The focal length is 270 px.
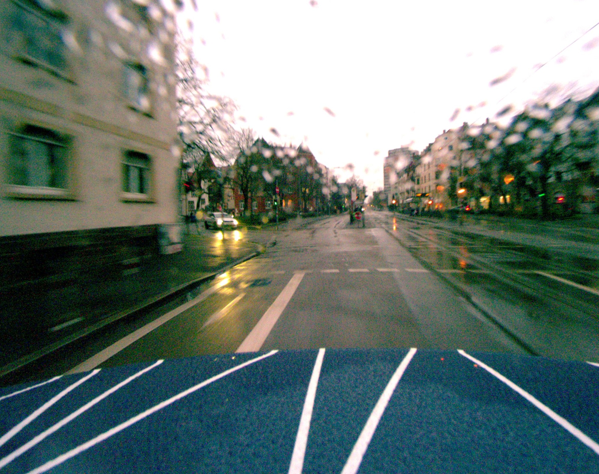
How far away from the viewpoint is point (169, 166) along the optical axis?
1064cm

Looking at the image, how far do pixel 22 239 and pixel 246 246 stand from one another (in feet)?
27.7

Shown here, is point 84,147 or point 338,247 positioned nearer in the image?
point 84,147

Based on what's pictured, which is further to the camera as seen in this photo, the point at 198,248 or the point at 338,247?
the point at 198,248

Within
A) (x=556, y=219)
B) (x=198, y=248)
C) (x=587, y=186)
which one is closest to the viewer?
(x=198, y=248)

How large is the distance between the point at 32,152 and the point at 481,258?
39.1 ft

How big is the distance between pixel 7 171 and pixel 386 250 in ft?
33.2

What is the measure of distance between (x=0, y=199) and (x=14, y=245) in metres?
0.98

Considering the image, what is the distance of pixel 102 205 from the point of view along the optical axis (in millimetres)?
8176

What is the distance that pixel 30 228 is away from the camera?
6.56 m

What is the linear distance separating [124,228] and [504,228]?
1965 cm

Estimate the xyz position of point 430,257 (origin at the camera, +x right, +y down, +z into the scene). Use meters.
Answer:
(4.15, 0.62, 8.21)

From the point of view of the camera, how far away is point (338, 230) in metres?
19.7

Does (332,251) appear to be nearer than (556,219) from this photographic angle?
Yes

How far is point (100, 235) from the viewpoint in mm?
8098

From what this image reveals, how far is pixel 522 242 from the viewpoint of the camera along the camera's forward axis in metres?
10.1

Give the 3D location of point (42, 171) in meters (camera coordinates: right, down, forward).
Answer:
(-6.24, -1.65, 7.14)

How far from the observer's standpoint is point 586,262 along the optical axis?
6453 mm

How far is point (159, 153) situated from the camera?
10.1 meters

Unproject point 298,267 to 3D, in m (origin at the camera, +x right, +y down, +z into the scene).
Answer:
(0.03, 0.90, 8.25)

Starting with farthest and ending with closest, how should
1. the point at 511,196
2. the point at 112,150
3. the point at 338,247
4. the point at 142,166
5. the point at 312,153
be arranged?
the point at 312,153 > the point at 511,196 > the point at 338,247 > the point at 142,166 > the point at 112,150

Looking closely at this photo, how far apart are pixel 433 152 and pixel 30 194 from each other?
2971 inches

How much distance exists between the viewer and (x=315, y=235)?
1770 cm
